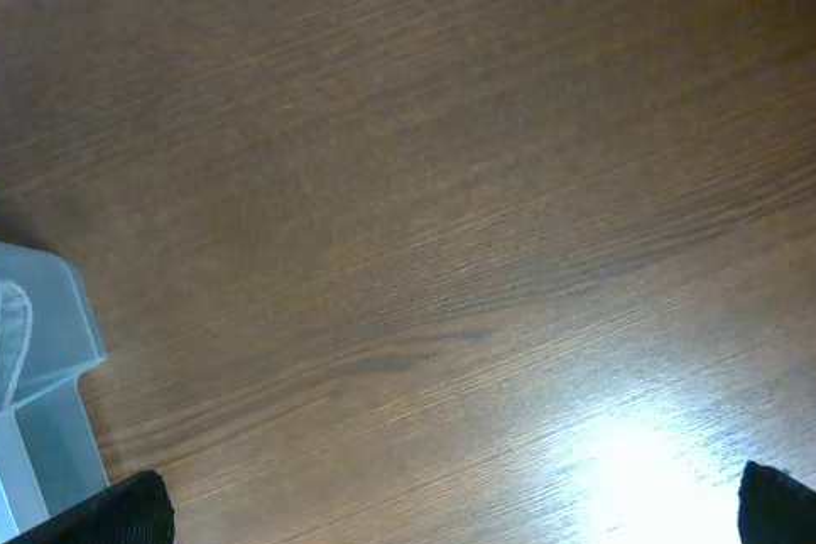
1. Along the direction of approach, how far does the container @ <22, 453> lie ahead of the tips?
The container @ <22, 453>: 0.093 m.
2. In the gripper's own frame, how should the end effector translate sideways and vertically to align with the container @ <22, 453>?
Shift 0.159 m left and 0.069 m down.
